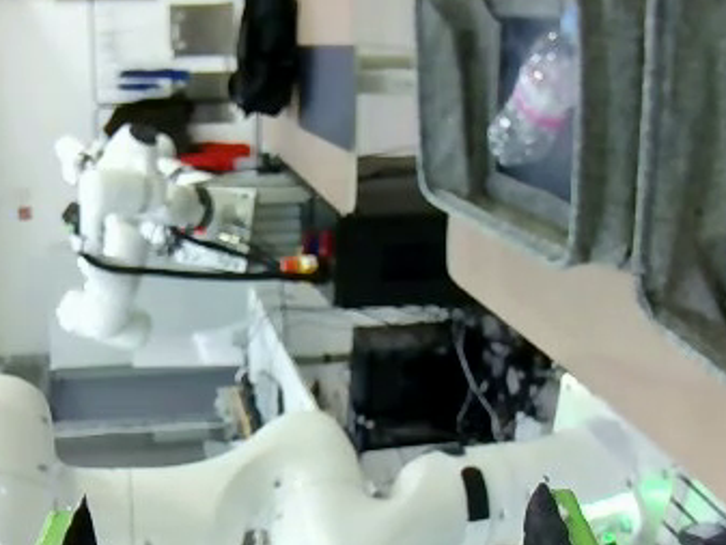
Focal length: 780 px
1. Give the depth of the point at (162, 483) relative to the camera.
674 millimeters
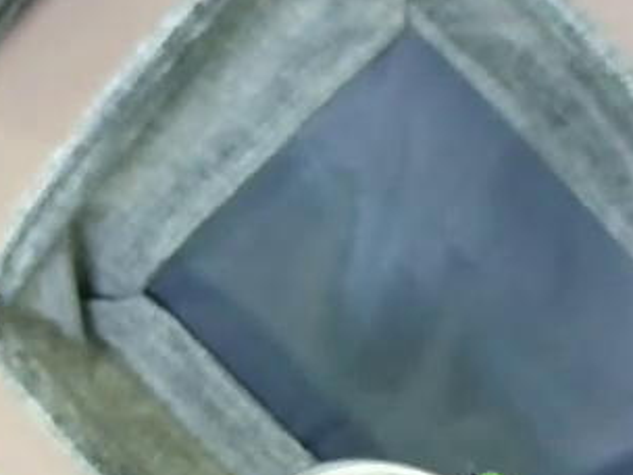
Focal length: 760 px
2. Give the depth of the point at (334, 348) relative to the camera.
304 millimeters
